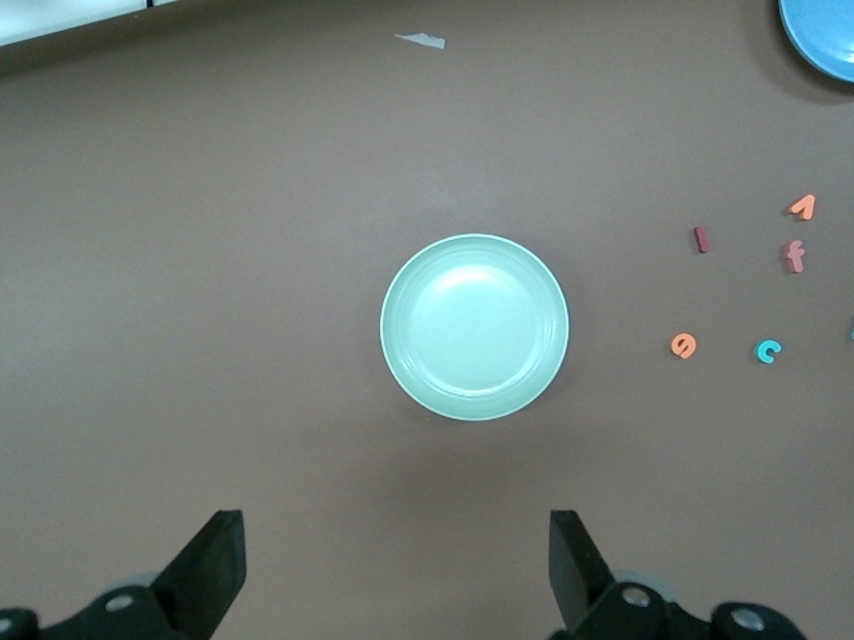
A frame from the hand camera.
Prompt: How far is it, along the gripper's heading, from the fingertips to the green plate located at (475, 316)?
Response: 15.8 in from the fingertips.

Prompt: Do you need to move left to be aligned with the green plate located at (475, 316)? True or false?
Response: false

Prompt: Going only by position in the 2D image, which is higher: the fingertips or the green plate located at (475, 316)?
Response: In the 2D image, the green plate located at (475, 316) appears higher than the fingertips.

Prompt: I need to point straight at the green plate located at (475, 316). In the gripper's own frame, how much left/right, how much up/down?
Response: It's 2.3 in to the right and 1.5 in up.

